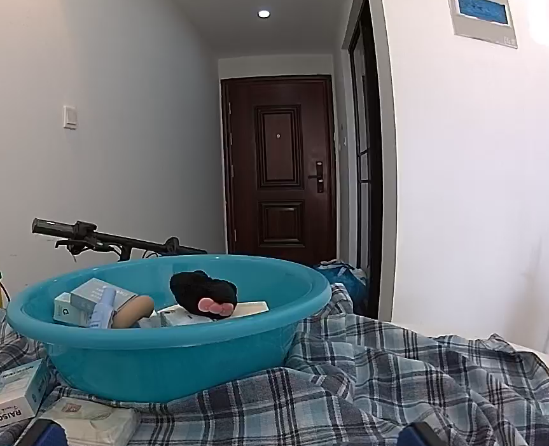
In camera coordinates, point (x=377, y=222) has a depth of 2.65 m.
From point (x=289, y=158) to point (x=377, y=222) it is 1.86 m.
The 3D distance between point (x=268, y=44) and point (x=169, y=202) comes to 2.29 m.
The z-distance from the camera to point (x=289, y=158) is 4.29 m.
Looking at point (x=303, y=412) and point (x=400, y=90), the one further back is point (x=400, y=90).
